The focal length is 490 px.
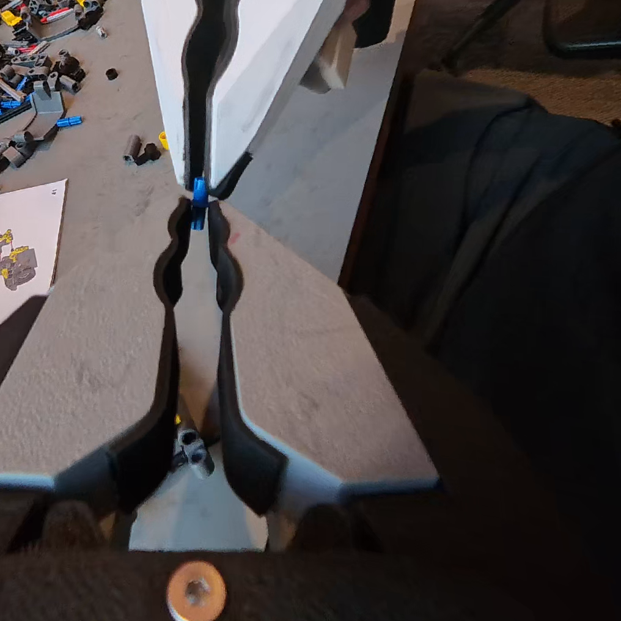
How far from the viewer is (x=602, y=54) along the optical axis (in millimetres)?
330

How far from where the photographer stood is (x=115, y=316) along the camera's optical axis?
0.085 metres

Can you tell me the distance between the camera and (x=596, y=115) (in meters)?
1.088

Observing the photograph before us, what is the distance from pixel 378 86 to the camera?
270mm

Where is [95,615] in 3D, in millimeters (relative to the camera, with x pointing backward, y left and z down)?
(-49, 22, 30)

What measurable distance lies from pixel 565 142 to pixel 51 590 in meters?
0.376

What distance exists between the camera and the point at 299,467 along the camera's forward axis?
0.231 ft

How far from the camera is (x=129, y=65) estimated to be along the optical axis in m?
0.300

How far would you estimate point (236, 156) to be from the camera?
5.18 inches

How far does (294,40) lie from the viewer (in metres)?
0.124

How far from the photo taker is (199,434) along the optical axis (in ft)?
0.595

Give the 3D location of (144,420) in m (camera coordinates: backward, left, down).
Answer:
(-0.070, 0.025, 0.016)

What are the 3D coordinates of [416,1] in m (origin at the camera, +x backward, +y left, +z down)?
(-0.303, -0.061, -0.192)
